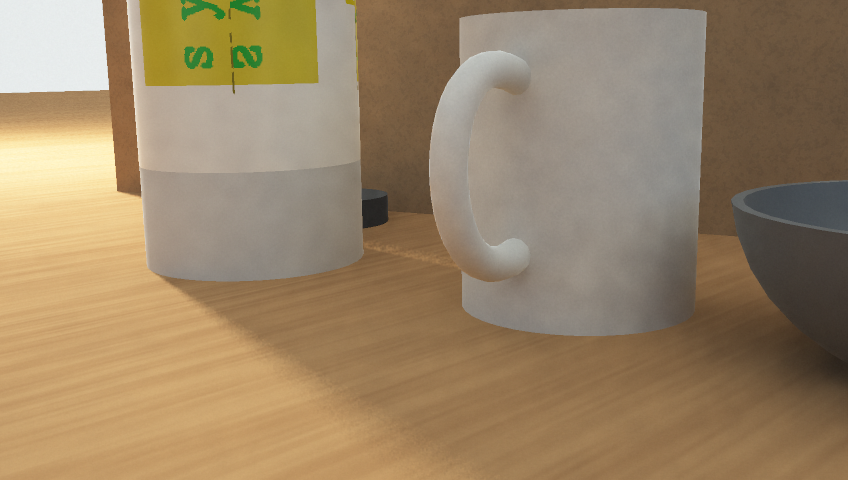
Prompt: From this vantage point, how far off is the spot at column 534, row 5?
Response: 43.1 cm.

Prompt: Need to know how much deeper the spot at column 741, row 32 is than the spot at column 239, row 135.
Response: 6.5 cm.

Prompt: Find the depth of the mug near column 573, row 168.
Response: 24.8 cm.

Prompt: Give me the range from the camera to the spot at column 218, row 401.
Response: 21.0 cm.

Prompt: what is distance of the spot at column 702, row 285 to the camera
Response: 31.3 cm.

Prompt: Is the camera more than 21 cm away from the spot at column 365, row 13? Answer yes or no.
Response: Yes.

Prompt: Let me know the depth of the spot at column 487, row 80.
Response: 23.1 cm.

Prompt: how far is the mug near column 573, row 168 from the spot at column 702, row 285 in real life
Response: 9.3 cm.

